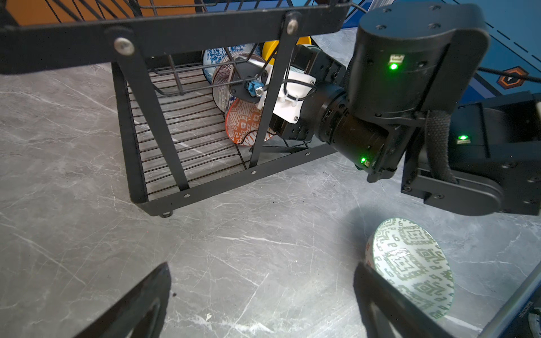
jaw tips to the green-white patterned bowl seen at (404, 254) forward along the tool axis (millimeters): 150
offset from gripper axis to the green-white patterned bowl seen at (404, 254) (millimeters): right 232, down 171
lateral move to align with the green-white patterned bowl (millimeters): right 232
